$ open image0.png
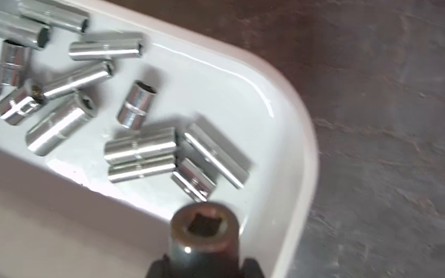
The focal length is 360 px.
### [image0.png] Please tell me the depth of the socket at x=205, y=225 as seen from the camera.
~8.9 cm

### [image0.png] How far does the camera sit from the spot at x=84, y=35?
~22.7 cm

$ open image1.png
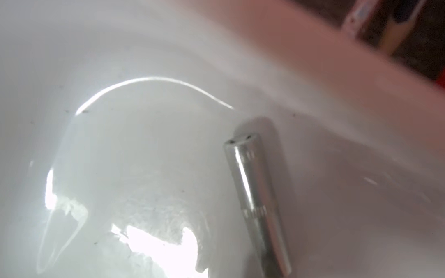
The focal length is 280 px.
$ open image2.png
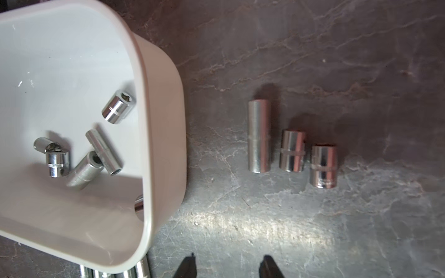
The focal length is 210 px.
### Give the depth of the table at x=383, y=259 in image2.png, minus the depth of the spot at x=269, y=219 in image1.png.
4.8 cm

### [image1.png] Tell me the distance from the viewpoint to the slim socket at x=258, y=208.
~8.9 cm

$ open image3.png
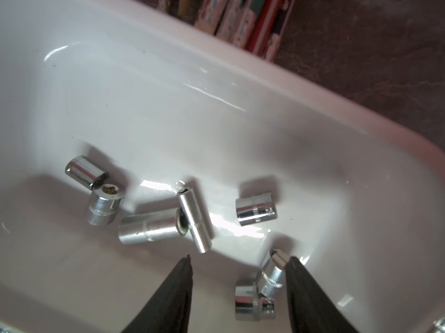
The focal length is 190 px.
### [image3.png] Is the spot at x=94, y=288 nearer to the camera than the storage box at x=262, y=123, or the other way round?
the storage box at x=262, y=123

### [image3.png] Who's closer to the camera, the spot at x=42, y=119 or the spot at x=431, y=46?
the spot at x=431, y=46

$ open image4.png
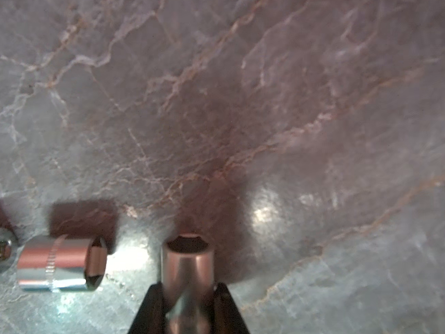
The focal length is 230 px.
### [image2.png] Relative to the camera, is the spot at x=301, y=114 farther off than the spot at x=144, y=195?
yes

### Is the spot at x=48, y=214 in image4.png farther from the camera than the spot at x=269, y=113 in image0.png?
no

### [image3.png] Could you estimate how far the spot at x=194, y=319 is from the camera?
~14.1 cm

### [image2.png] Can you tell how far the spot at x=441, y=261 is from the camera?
~12.6 cm

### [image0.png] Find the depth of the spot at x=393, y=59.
~20.8 cm

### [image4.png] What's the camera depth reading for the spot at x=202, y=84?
~8.0 cm

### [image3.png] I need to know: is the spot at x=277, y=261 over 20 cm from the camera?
no

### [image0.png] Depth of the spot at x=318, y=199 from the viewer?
~23.4 cm

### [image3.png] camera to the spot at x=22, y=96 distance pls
~12.9 cm

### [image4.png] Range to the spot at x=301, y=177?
~9.4 cm

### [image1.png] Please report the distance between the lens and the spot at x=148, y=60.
~9.0 cm

